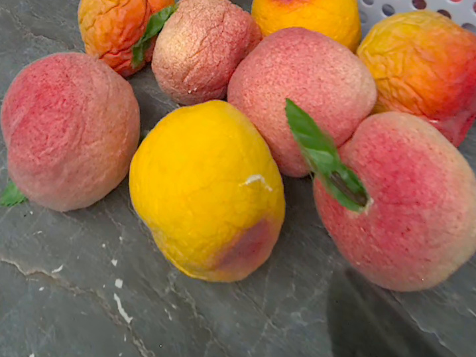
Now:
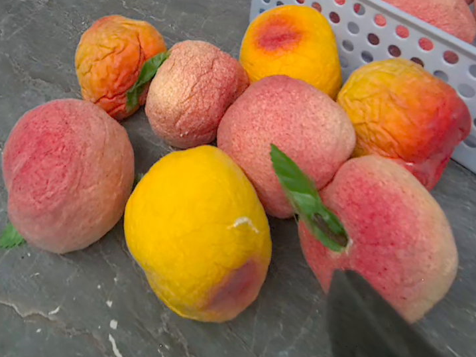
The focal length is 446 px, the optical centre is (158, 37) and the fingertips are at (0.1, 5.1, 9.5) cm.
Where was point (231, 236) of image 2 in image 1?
[242, 195]
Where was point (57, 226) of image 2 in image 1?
[58, 183]
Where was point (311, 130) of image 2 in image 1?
[330, 84]
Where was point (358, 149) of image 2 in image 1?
[379, 106]
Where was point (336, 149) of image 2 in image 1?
[356, 105]
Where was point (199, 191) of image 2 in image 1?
[208, 148]
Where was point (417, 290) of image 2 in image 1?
[442, 252]
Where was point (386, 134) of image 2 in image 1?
[410, 89]
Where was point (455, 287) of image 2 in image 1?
out of view
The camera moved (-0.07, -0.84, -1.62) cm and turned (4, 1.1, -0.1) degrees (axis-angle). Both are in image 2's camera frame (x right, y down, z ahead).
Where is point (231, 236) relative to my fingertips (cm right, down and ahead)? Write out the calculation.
In image 1: (242, 195)
Lens distortion: small
With the camera's turn undone = (242, 195) rotated by (-4, -1.1, 0.1) degrees = (235, 231)
Parallax in y = 231 - 236 = -5 px, too small to triangulate
Depth by eye ≈ 18.9 cm
Right of the camera ≈ 3.1 cm
Down from the camera ≈ 7.9 cm
From the fingertips = (right, down, depth) - fingertips = (3.1, 7.9, 18.9) - (0.1, 5.1, 9.5) = (3.0, 2.8, 9.4) cm
Between the fingers? no
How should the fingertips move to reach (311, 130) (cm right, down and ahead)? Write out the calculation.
In image 1: (330, 84)
Lens distortion: small, but non-square pixels can throw off triangulation
Depth by eye ≈ 22.2 cm
Right of the camera ≈ 7.6 cm
Down from the camera ≈ 4.3 cm
From the fingertips = (right, down, depth) - fingertips = (7.6, 4.3, 22.2) - (0.1, 5.1, 9.5) = (7.5, -0.8, 12.7) cm
Between the fingers? no
